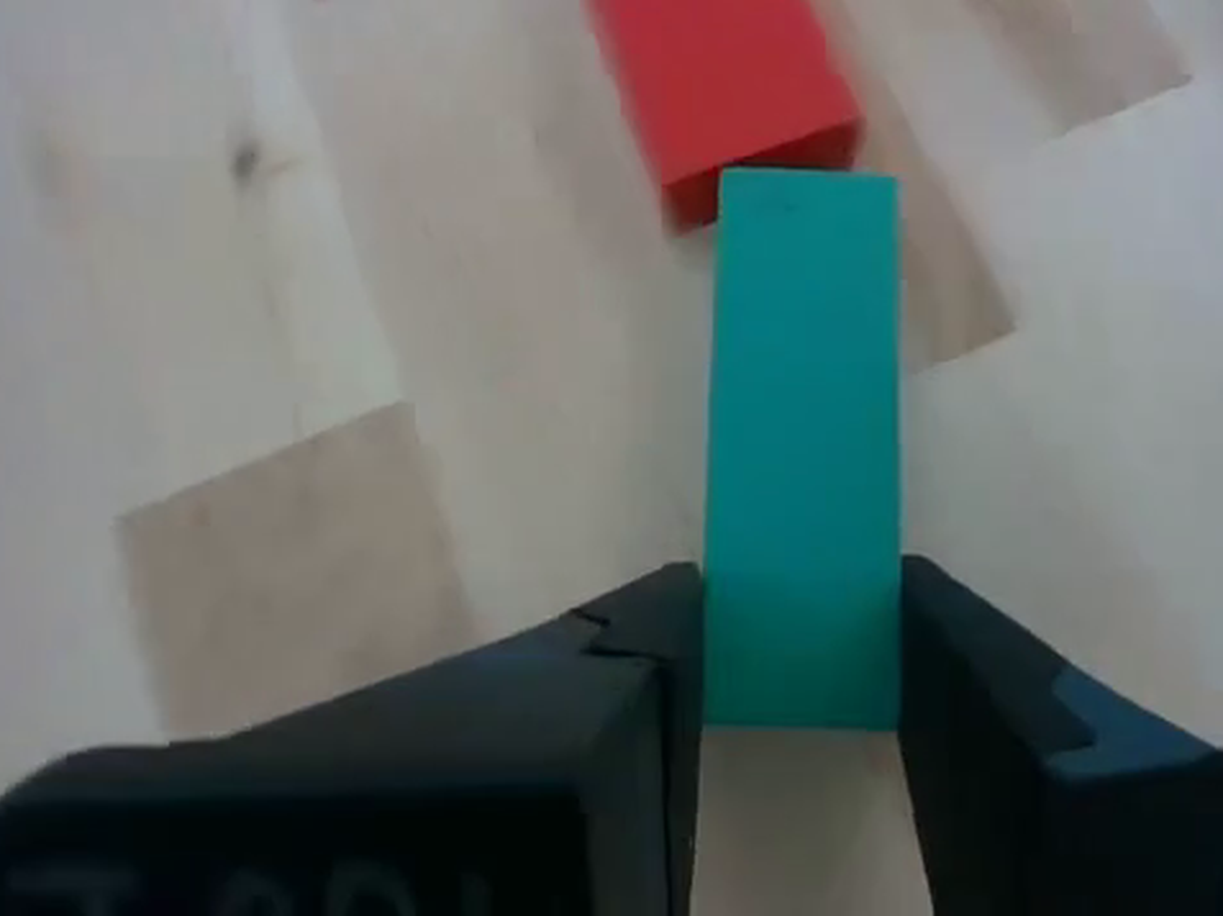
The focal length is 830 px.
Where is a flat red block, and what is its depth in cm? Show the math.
Position in the image: (716, 96)
Edge pixels: (630, 116), (823, 38)
Apparent span = sqrt((823 - 630)**2 + (116 - 38)**2) = 208 px
Actual span ~ 2.9 cm
Depth = focal length * actual span / apparent span = 830 * 2.9 / 208 = 11.6 cm
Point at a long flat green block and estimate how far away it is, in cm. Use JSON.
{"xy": [798, 432], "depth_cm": 9.6}
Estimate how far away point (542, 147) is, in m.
0.13
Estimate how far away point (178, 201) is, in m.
0.13
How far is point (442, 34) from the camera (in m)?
0.13
